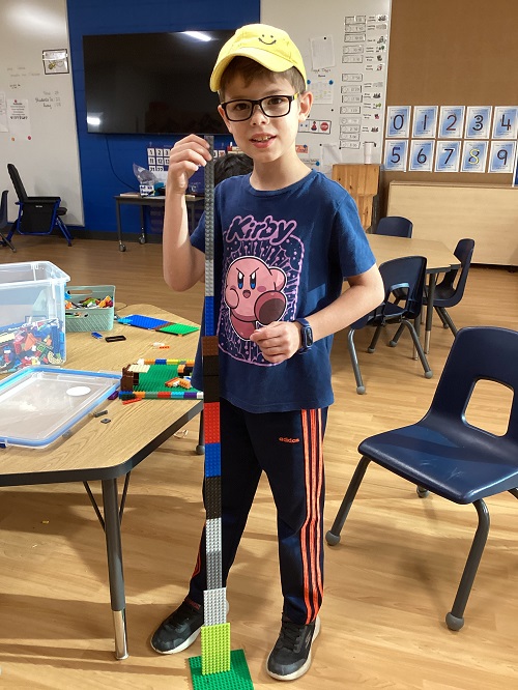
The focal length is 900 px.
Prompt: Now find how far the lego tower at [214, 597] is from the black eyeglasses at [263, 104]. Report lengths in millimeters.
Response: Estimated: 914 mm.

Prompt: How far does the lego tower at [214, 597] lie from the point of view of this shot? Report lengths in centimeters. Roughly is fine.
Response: Approximately 171 cm.

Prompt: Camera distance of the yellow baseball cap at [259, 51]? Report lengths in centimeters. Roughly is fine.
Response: It's roughly 147 cm from the lens.

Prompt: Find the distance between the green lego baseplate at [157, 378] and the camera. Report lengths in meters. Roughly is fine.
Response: 2.05 m, roughly.

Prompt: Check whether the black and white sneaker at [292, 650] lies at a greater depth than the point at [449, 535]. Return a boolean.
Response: False

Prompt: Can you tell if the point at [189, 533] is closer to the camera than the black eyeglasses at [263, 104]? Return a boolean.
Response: False

